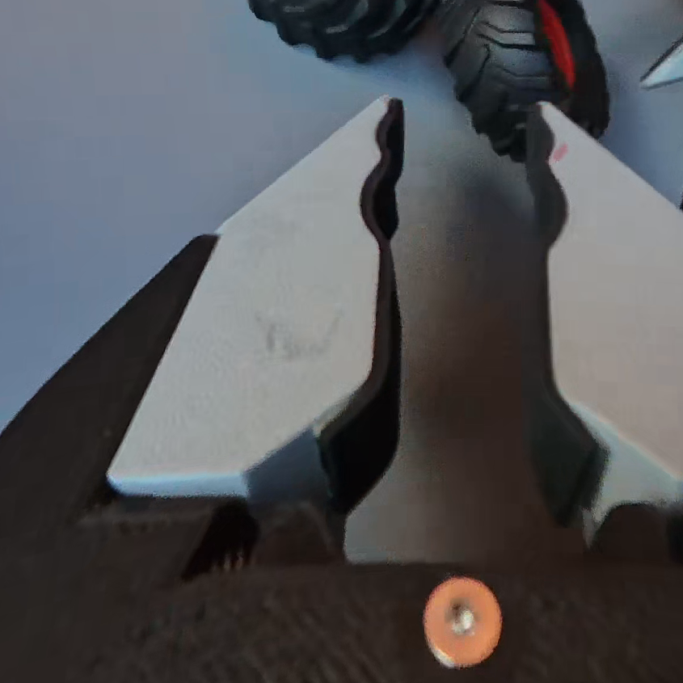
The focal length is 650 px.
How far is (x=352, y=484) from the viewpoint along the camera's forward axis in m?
0.08

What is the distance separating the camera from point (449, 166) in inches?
6.76

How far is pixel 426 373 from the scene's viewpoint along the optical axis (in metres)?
0.16

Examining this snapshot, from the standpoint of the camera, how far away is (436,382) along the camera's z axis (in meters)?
0.16

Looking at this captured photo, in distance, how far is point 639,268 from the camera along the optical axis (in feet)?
0.27

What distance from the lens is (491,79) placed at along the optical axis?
143mm

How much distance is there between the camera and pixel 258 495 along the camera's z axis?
2.84 inches

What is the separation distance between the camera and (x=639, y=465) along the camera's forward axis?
0.216 ft

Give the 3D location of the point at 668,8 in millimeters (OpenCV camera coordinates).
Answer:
(126, -125, 210)

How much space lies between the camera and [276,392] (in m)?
0.08
